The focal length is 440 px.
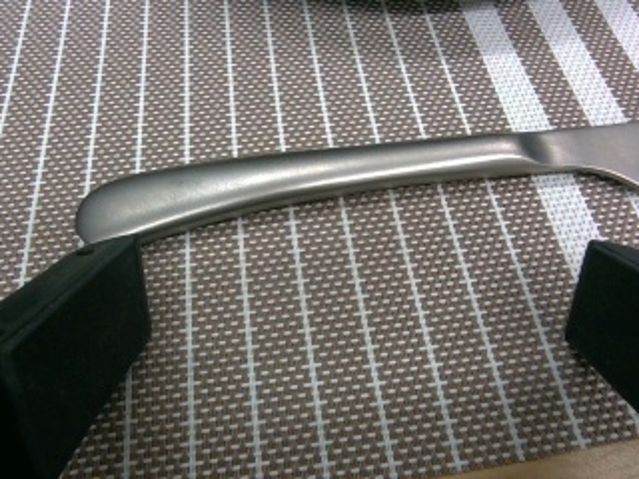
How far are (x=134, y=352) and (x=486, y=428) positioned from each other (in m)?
0.073

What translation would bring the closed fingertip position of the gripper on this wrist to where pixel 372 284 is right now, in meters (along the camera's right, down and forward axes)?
(0.003, 0.003, -0.013)

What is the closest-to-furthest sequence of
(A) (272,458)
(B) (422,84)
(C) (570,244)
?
(A) (272,458), (C) (570,244), (B) (422,84)

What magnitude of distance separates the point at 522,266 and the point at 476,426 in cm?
3.8

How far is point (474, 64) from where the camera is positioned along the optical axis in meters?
0.130

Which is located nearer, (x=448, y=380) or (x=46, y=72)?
(x=448, y=380)

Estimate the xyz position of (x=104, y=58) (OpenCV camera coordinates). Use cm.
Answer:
(-6.5, -5.5, 13.0)

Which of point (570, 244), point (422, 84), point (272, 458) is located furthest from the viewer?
point (422, 84)

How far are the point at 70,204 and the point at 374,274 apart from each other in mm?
78

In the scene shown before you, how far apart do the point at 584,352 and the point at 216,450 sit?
0.257 ft

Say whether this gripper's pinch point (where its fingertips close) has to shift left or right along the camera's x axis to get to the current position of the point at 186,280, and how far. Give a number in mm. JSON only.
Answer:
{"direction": "left", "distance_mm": 40}

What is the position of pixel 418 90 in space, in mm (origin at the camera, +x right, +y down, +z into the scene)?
(29, -43, 126)

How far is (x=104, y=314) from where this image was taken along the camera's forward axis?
7.1 cm

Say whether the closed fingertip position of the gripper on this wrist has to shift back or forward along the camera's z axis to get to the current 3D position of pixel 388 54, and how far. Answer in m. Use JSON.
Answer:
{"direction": "forward", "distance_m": 0.018}

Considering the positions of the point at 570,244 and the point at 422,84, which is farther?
the point at 422,84

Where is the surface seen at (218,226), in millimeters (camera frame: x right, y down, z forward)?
(-25, -3, 107)

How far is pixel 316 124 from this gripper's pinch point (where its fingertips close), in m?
0.041

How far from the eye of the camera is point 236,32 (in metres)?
0.135

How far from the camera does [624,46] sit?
134mm

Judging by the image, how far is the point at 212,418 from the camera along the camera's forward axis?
0.088 m

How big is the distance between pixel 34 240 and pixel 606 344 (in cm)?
12.5

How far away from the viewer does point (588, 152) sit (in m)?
0.112

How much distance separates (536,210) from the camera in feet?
0.358

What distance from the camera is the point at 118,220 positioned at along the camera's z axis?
101 millimetres

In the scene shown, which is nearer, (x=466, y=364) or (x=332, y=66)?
(x=466, y=364)

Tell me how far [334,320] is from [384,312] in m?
0.011

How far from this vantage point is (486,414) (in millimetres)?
89
